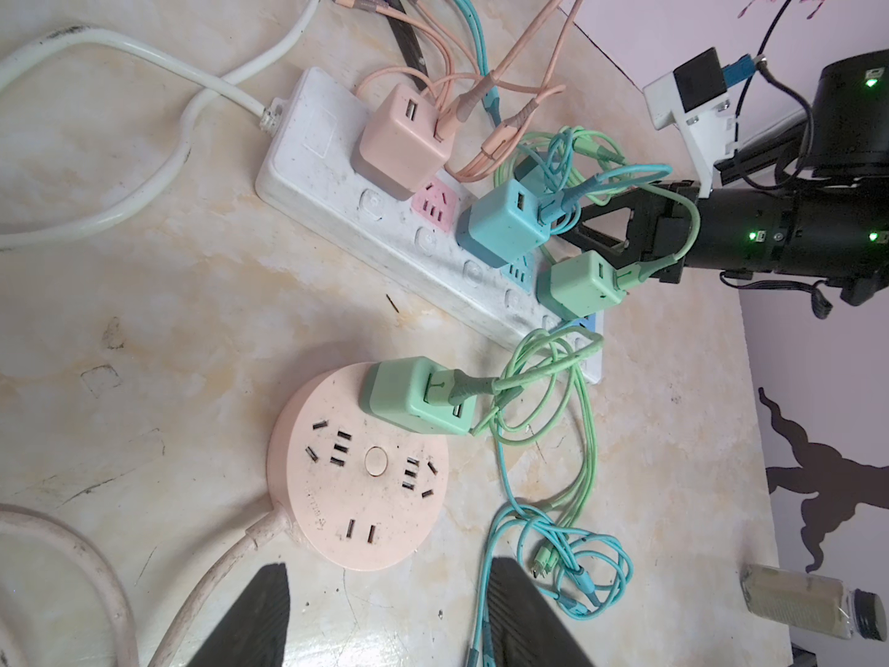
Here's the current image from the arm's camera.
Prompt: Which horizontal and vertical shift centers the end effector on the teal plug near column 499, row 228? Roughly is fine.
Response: 3 in to the right / 1 in up.

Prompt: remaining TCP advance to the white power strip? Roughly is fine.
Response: About 8 in.

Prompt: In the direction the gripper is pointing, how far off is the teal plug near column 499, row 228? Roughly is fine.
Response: About 8 in.

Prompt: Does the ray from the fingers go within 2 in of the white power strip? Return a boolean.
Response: True

